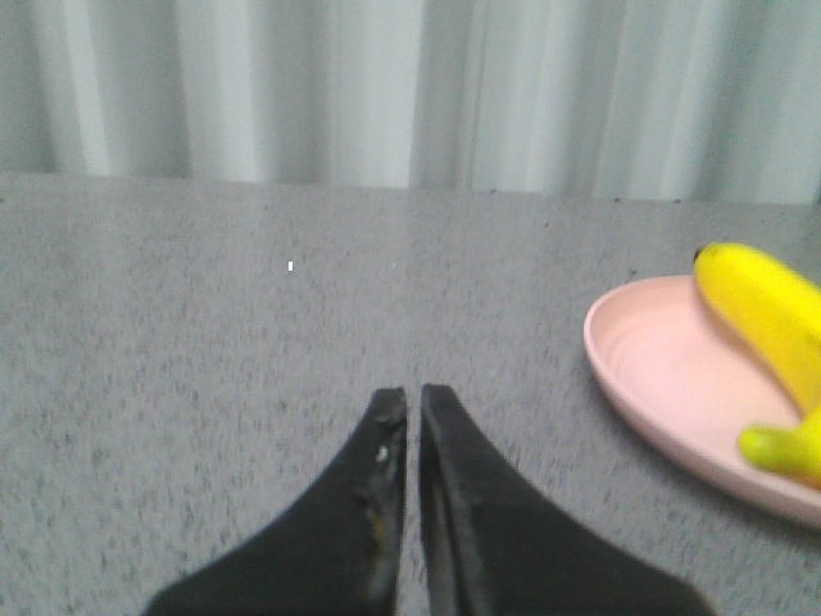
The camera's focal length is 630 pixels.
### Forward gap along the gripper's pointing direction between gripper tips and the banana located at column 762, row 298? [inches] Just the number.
8.3

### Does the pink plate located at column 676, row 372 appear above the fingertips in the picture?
yes

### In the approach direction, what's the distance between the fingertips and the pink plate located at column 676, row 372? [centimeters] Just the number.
21.1

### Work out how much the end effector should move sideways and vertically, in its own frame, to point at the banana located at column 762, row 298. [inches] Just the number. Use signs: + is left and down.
(-7.4, 2.1)

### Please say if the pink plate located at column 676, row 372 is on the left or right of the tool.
right

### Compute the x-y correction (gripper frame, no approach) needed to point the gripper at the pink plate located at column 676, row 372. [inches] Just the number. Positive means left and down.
(-5.9, 3.8)

